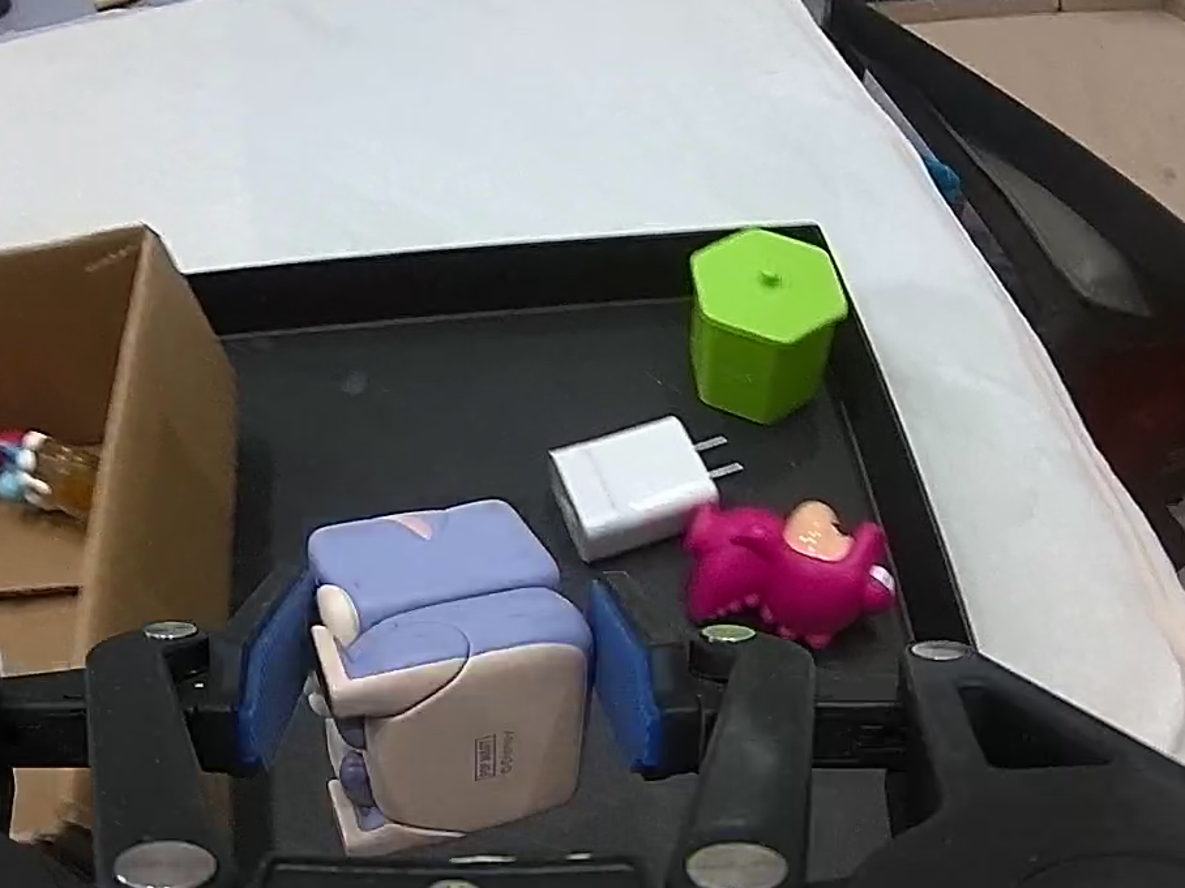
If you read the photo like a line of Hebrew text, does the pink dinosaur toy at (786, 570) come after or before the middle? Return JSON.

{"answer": "before"}

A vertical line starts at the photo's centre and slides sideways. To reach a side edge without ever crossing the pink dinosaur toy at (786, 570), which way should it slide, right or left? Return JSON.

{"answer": "left"}

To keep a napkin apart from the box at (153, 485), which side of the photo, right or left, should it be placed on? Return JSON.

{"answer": "right"}

